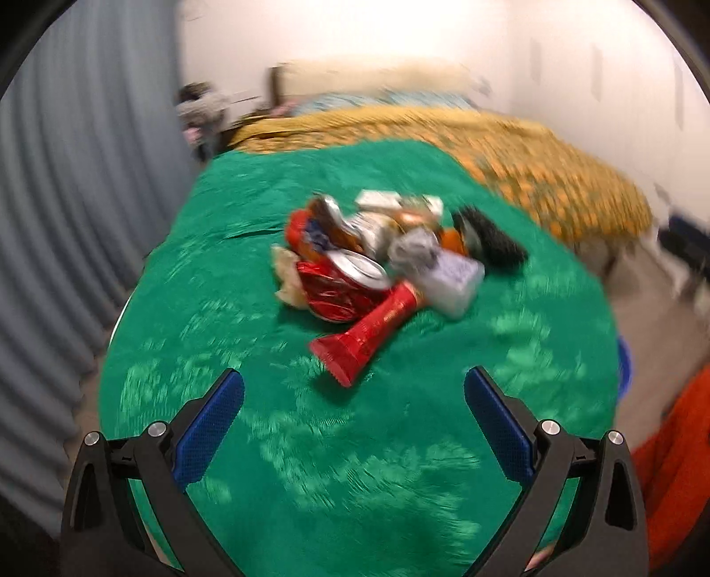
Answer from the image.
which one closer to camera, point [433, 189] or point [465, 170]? Point [433, 189].
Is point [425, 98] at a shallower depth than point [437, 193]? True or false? False.
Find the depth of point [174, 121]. 123.2 cm.
